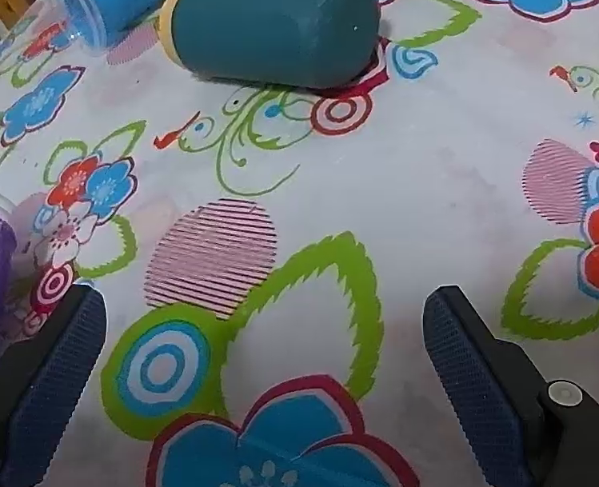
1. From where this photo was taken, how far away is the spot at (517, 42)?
approximately 0.212 m
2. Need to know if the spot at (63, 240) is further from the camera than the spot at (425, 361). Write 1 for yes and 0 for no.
1
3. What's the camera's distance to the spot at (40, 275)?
approximately 0.225 m
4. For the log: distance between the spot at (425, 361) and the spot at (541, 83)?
approximately 0.134 m
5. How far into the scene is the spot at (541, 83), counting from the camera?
approximately 0.193 m
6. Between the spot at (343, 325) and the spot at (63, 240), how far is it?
approximately 0.156 m
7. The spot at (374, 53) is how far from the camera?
approximately 0.241 m
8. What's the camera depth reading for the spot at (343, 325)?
approximately 0.163 m
